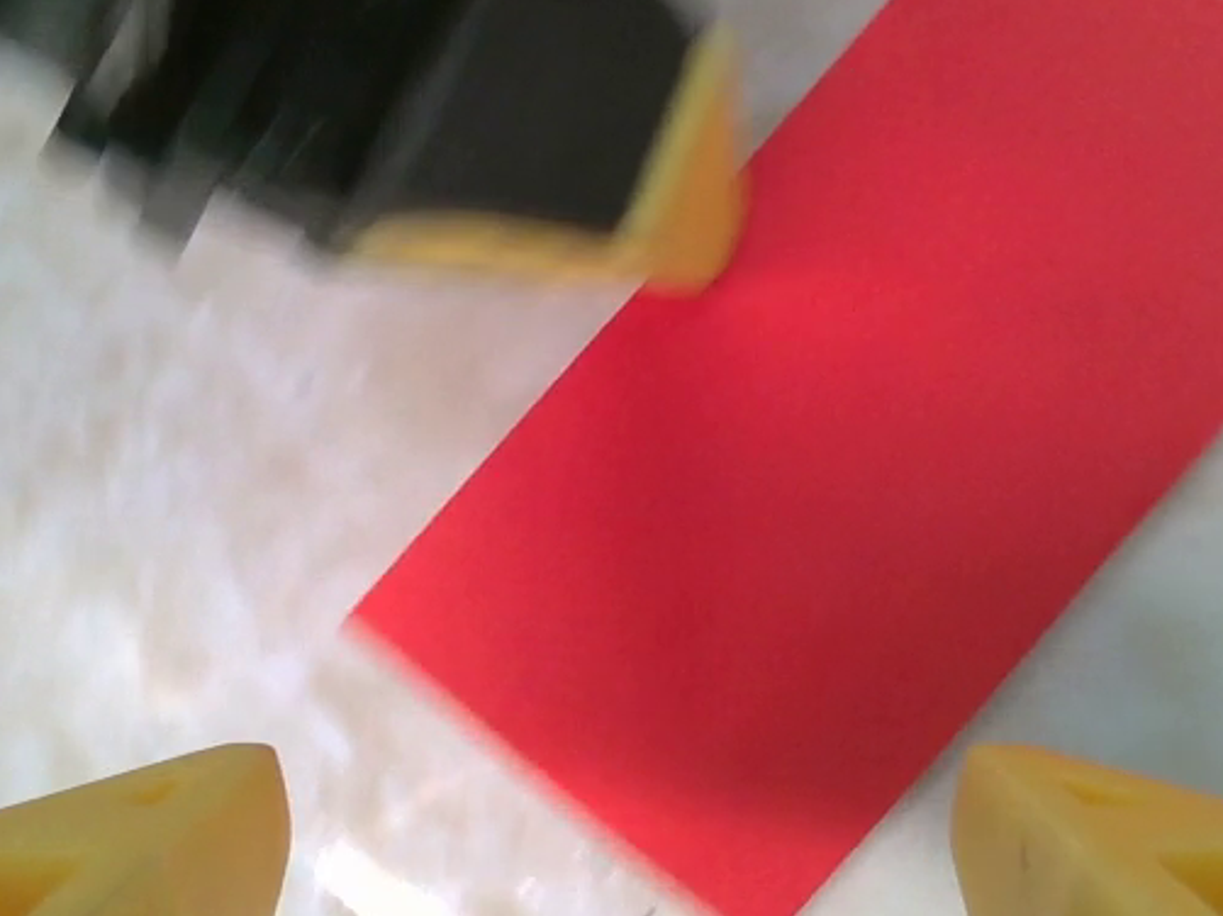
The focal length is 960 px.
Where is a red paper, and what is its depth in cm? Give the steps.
Pixel: (771, 542)
Endpoints: (743, 250), (1100, 563)
Size in the image = √((1100 - 743)² + (563 - 250)²) = 475 px
Actual size ≈ 8.8 cm
Depth = focal length · actual size / size in the image = 960 · 8.8 / 475 = 17.8 cm
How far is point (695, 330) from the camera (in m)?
0.18
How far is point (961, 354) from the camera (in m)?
0.17
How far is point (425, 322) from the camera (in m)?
0.24
